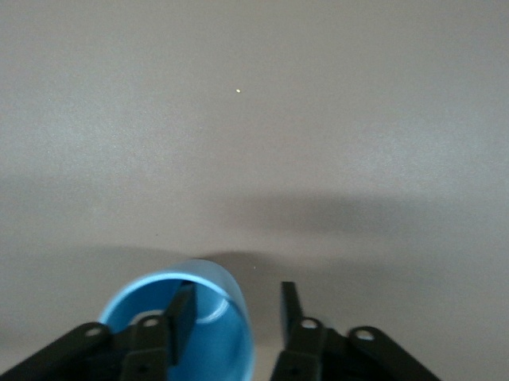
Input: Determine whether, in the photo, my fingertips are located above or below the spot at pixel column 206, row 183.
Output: below
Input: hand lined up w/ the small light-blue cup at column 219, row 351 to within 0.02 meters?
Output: no
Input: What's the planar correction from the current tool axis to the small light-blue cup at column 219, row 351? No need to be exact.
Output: left: 0.02 meters, down: 0.05 meters
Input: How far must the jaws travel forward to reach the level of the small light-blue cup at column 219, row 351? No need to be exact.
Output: roughly 0.04 meters
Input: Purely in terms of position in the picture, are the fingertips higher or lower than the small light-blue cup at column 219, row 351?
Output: higher
